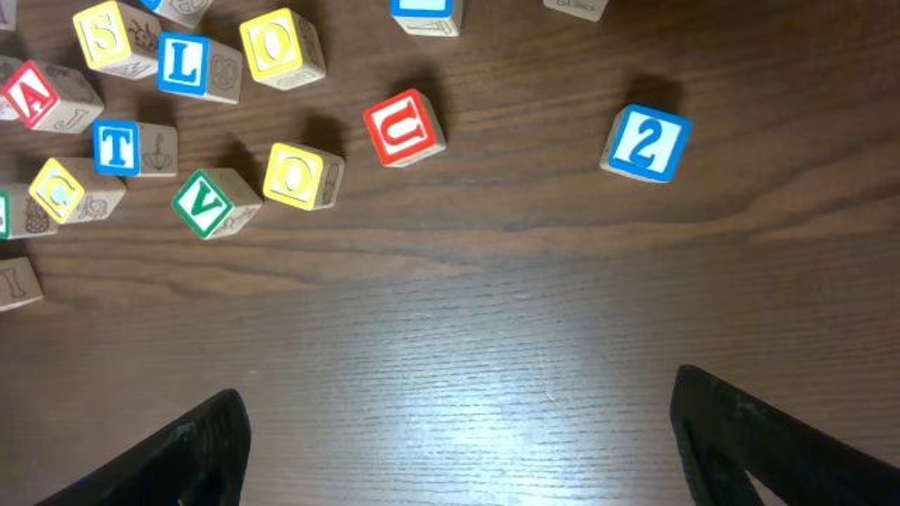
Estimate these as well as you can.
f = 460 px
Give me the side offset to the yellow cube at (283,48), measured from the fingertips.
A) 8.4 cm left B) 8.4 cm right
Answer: A)
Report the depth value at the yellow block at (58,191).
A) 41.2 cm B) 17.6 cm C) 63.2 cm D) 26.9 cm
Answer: D)
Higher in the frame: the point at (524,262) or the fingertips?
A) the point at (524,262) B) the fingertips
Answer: A)
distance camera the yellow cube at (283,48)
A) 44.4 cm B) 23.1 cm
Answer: B)
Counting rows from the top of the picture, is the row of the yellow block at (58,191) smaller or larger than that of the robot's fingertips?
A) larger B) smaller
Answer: B)
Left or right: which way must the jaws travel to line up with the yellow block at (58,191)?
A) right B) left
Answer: B)
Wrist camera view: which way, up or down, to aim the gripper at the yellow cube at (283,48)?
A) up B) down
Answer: A)
